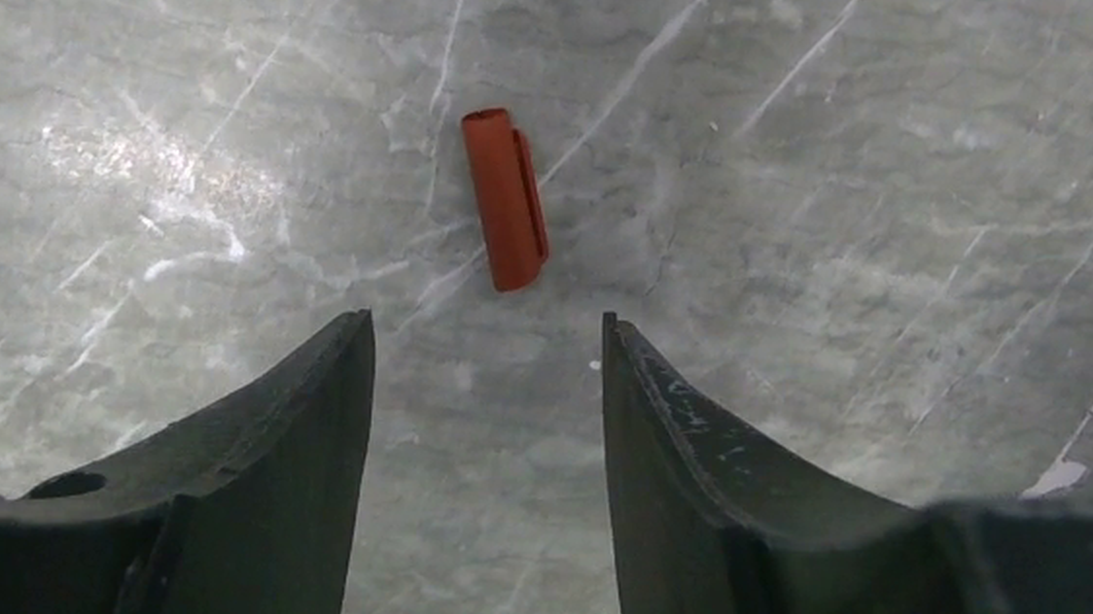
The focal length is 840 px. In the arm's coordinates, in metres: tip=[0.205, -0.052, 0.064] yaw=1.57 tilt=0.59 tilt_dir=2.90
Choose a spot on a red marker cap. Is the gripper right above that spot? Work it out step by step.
Red marker cap: pixel (502, 199)
Spot straight below the gripper: (461, 233)
Error right in the image ≈ 0.009 m
Error up in the image ≈ 0.010 m
Image right, in the arm's axes = (cos(yaw), sin(yaw)) = (cos(1.57), sin(1.57)) = (0.001, 1.000)
Image up, in the arm's axes = (-sin(yaw), cos(yaw)) = (-1.000, 0.001)
Move = error right × image right + error up × image up = 0.009 × (0.001, 1.000) + 0.010 × (-1.000, 0.001) = (-0.010, 0.009) m
Goal = tip + move = (0.205, -0.052) + (-0.010, 0.009) = (0.195, -0.043) m
Length of the move = √((-0.010)² + 0.009²) = 0.013 m
Lined up (within 0.02 m)? 0.013 < 0.02, so yes
